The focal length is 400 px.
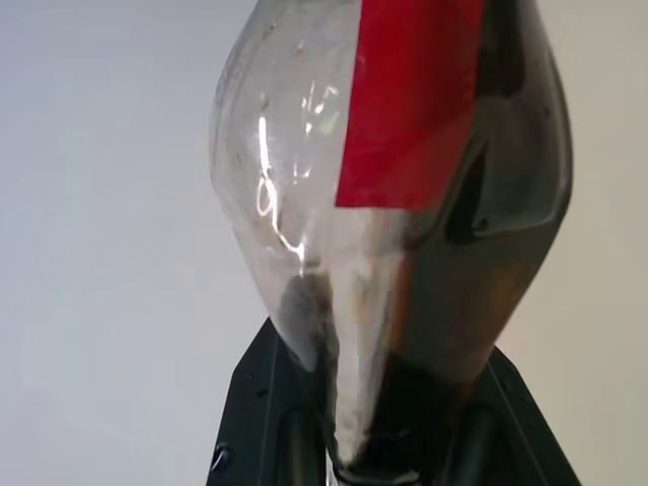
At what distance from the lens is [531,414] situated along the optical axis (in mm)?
64

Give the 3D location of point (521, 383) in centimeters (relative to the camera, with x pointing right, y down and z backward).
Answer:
(3.5, 2.5, -7.0)

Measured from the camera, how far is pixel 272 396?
64 millimetres

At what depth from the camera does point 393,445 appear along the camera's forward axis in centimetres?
6.5

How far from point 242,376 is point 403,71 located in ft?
0.18

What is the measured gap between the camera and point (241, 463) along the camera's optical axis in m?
0.06

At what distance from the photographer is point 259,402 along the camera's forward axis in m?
0.06

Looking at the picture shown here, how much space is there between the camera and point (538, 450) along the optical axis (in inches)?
2.30

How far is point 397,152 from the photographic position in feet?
0.19

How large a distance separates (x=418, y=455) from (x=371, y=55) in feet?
0.21

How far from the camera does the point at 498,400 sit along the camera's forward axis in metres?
0.07

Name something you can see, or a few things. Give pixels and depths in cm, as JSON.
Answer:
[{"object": "bottle", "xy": [406, 202], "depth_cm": 5.8}]

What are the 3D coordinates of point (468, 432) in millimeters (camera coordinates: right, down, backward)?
(23, 31, -64)

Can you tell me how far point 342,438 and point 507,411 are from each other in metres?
0.03
